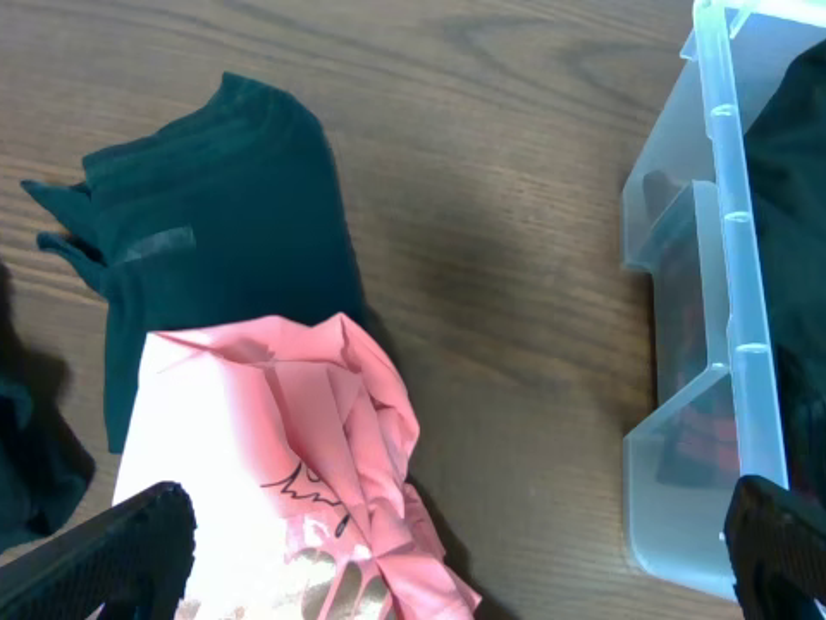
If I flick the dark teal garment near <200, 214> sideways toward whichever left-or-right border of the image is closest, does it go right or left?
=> Left
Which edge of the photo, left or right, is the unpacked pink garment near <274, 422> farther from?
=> Right
